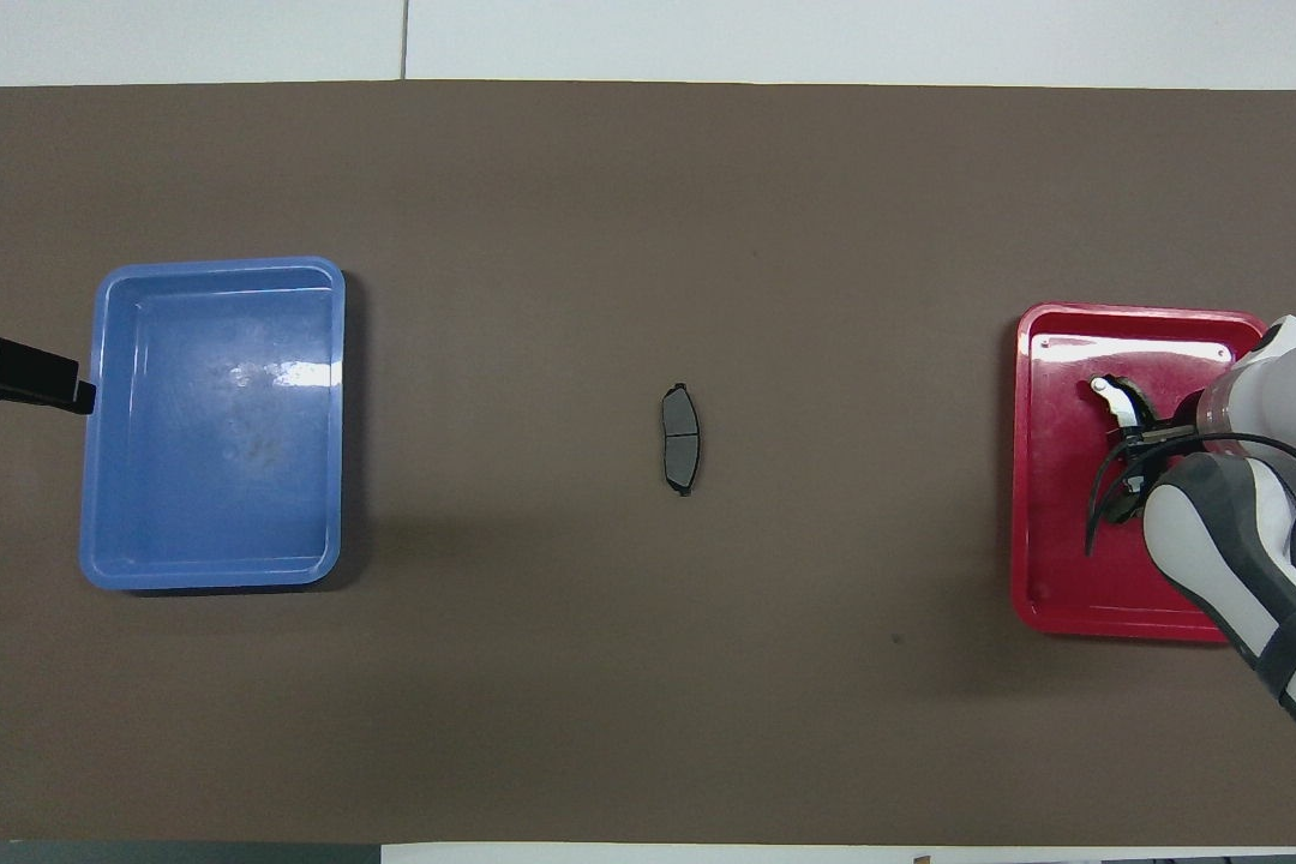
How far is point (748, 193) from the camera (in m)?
0.89
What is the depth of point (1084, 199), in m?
0.88
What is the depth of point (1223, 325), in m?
0.84
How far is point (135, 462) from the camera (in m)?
0.85
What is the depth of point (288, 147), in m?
0.89
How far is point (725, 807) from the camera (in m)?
0.82
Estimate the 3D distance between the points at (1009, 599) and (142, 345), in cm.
94.0
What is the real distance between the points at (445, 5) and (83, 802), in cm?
90.4
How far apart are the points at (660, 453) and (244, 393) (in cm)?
43.7
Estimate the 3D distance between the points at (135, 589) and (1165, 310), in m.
1.07
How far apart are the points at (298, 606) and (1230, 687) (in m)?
0.95
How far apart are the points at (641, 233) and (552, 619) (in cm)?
41.6
